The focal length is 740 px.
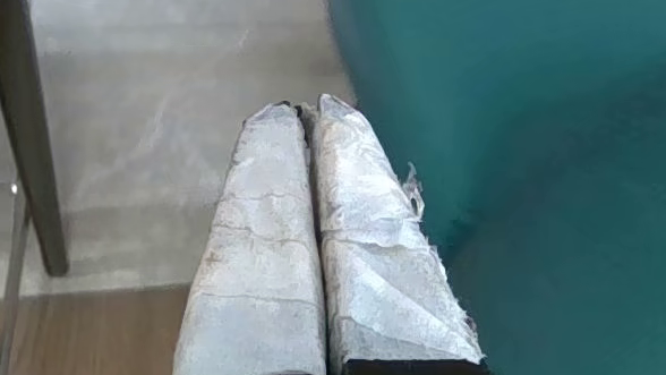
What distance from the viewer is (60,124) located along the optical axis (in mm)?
1209

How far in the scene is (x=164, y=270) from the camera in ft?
3.463

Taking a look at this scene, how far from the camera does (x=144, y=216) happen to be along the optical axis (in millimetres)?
1111

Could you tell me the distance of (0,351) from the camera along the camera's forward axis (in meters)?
0.912

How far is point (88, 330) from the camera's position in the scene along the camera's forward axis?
0.967 m

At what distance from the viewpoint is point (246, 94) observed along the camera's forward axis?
134.9 cm

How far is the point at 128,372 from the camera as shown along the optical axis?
3.081 ft

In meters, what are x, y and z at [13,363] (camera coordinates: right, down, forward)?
(-0.416, 0.228, 0.912)

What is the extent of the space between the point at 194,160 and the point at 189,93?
0.168 meters

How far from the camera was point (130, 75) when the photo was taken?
4.338ft

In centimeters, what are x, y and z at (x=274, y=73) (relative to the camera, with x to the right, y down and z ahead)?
(-11.6, -22.1, 140.3)

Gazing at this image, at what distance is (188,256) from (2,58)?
1.588 ft

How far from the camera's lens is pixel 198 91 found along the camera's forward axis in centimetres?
132.8

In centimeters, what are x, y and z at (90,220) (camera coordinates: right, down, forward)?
(-37.3, 5.0, 108.6)

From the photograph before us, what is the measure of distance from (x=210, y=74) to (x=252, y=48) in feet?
0.396
